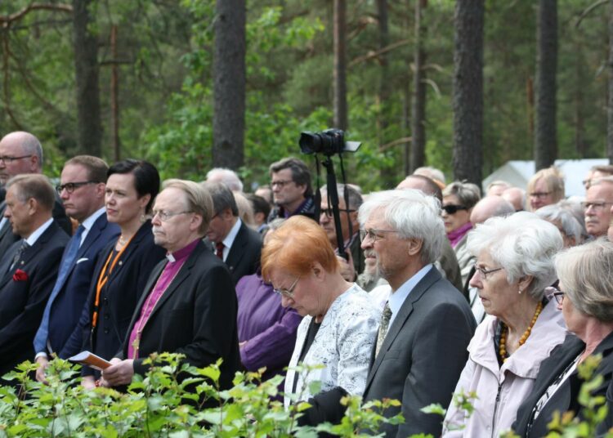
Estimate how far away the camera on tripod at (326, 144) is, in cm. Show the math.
Edges: (300, 149), (361, 142)
Physical size: about 36.7 cm
Size in the image = sqrt((361 - 300)^2 + (149 - 142)^2) = 61 px
Focal length: about 880 px
Depth = focal length * physical size / size in the image = 880 * 36.7 / 61 = 529.4 cm
